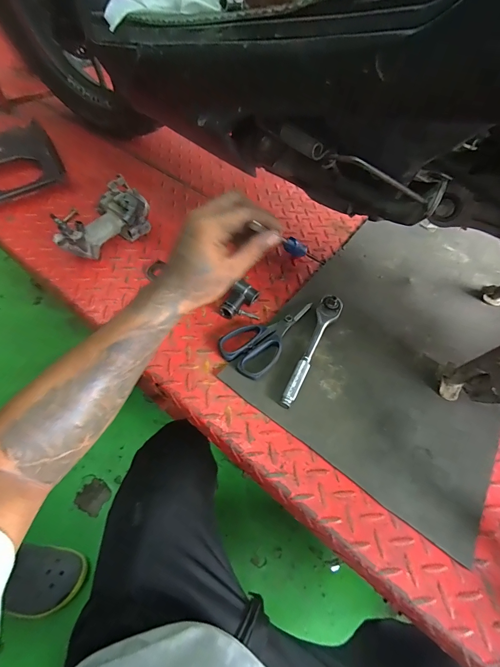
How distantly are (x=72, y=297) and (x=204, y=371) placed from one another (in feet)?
0.78

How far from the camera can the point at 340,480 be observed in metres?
0.36

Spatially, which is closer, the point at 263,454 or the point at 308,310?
the point at 263,454

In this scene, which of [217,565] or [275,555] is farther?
[275,555]

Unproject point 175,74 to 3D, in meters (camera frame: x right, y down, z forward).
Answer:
(-0.083, -0.286, 0.349)

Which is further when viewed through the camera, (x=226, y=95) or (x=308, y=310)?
(x=308, y=310)

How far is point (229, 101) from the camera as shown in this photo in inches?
12.53

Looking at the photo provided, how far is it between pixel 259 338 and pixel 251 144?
9.28 inches

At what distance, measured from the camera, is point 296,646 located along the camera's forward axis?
18.54 inches

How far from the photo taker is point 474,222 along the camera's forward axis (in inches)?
12.52

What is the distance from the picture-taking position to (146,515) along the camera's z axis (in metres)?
0.50

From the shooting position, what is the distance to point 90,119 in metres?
0.79

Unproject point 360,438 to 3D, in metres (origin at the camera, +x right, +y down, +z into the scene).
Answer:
(0.135, 0.128, 0.387)

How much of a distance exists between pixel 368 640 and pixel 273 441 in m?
0.42

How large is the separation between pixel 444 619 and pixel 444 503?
10.2cm

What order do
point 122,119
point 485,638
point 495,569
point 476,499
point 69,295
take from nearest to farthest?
point 485,638 < point 495,569 < point 476,499 < point 69,295 < point 122,119

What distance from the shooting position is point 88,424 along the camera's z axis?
32.1 centimetres

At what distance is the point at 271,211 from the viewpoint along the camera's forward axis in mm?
657

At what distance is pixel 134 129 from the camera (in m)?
0.77

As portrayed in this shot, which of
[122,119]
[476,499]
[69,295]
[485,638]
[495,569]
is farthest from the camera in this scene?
[122,119]

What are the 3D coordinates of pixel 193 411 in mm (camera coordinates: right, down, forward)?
(-71, 98, 394)

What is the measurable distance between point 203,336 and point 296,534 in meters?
0.65

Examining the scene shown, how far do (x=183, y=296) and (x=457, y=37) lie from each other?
286mm
